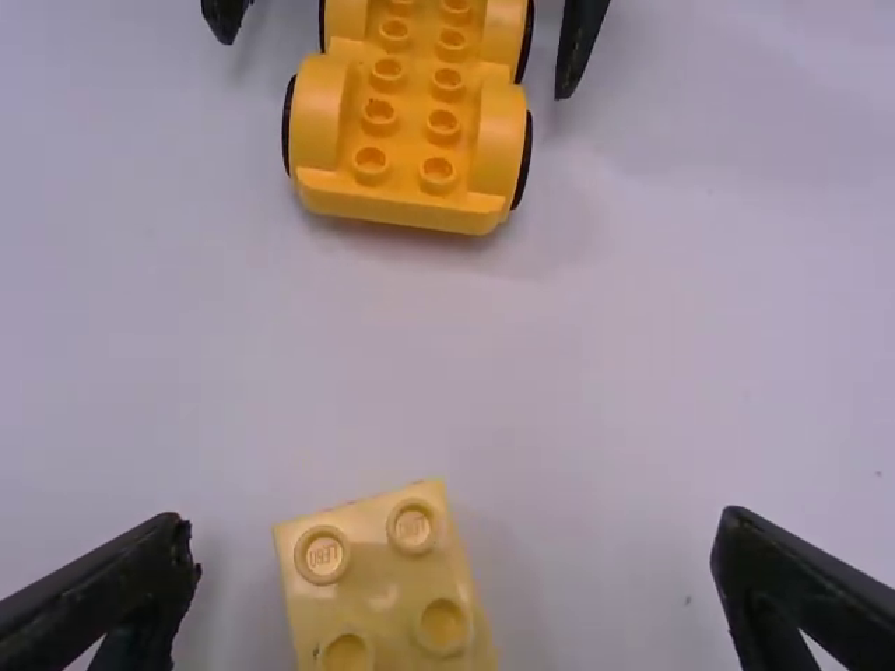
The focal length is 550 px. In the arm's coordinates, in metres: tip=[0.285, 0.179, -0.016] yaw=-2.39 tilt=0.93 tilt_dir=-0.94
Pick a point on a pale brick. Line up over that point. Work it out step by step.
Pale brick: at (378, 565)
Spot straight below the gripper: (449, 545)
Offset right in the picture ≈ -0.013 m
Offset up in the picture ≈ -0.004 m
Picture right, in the arm's axes = (cos(yaw), sin(yaw)) = (cos(-2.39), sin(-2.39)) = (-0.731, -0.683)
Picture up, in the arm's axes = (-sin(yaw), cos(yaw)) = (0.683, -0.731)
Move = offset right × picture right + offset up × picture up = -0.013 × (-0.731, -0.683) + (-0.004) × (0.683, -0.731) = (0.007, 0.012) m
Goal = tip + move = (0.285, 0.179) + (0.007, 0.012) = (0.292, 0.191) m
Length of the move = √(0.007² + 0.012²) = 0.014 m
Already lined up (within 0.02 m)? 0.014 < 0.02, so yes
